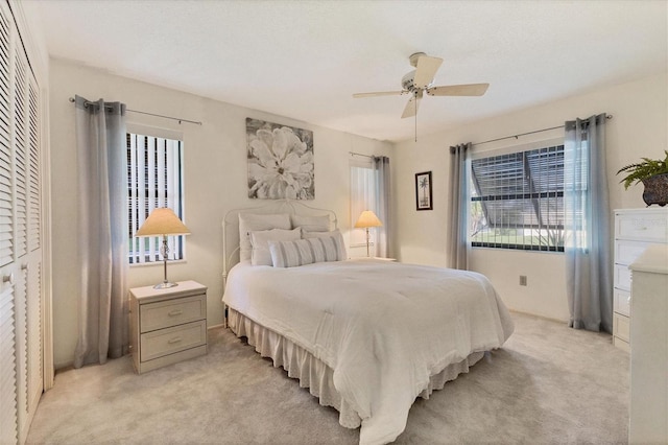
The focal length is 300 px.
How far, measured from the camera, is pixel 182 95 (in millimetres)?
3172

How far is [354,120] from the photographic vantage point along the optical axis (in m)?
4.13

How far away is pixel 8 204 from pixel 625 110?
16.1 feet

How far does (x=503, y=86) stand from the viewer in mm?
3076

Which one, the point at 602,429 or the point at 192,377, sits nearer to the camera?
the point at 602,429

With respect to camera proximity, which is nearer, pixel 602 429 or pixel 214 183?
pixel 602 429

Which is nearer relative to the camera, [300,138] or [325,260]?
[325,260]

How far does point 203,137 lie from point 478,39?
9.04ft

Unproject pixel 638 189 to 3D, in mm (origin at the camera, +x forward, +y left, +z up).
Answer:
(3020, -3051, 330)

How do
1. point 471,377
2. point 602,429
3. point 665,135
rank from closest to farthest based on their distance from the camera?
point 602,429, point 471,377, point 665,135

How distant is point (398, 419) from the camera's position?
154 cm

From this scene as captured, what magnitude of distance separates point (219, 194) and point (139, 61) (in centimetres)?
140

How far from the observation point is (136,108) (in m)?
2.88

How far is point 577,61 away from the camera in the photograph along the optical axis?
8.51 feet

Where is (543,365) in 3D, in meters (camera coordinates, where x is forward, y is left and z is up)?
(2.43, -1.69, -1.15)

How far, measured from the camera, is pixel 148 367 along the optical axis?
2375 mm

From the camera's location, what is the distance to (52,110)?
2.49 metres

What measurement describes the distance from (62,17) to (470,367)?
3.84 meters

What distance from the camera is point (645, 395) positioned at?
84 centimetres

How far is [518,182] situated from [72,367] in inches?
200

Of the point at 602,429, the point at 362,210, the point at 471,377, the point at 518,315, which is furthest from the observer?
the point at 362,210

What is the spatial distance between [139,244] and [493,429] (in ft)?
10.5

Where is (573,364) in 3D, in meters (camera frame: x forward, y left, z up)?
(2.45, -1.95, -1.15)
